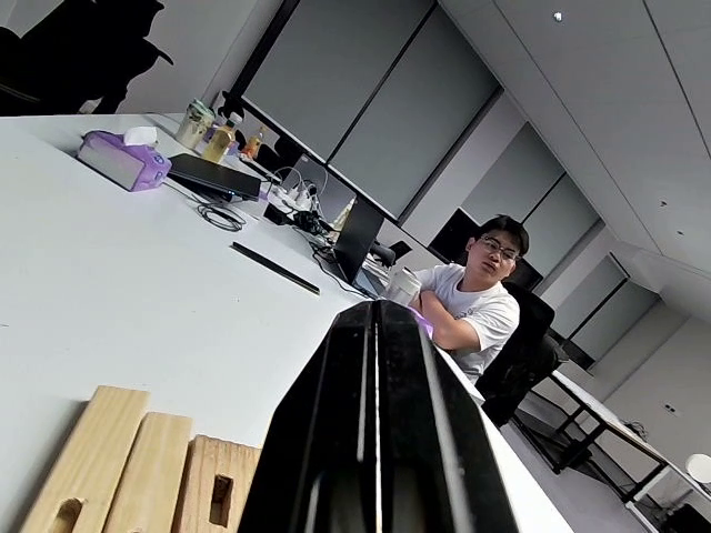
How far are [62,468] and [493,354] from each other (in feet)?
4.10

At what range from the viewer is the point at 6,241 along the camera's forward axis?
0.33 meters

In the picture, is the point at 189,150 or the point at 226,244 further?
the point at 189,150

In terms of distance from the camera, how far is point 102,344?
1.004 ft

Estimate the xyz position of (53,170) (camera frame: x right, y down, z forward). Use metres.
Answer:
(-0.463, -0.174, 0.495)

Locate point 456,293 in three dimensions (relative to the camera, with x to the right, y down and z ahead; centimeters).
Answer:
(33.8, 2.0, 128.3)

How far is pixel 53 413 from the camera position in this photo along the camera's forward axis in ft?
0.76

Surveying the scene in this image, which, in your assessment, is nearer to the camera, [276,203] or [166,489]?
[166,489]

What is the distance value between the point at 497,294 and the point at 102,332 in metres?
1.18

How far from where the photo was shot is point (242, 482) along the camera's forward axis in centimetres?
25.7

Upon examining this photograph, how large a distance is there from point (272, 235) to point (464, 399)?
0.95 metres

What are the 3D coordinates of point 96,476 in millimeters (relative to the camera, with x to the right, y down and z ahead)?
(-164, 114, 202)

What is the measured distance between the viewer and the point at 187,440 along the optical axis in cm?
26.2

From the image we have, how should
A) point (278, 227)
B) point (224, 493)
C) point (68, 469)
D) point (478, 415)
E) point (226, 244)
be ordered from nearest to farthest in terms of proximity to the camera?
point (478, 415)
point (68, 469)
point (224, 493)
point (226, 244)
point (278, 227)

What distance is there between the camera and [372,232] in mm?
1018

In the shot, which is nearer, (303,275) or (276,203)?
(303,275)

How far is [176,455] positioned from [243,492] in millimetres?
56

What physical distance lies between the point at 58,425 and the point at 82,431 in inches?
0.91

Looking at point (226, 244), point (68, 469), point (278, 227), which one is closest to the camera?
point (68, 469)

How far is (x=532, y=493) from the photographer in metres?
0.66

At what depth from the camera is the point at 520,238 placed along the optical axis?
1195mm

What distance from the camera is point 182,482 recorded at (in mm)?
239

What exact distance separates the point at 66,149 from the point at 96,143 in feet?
0.21
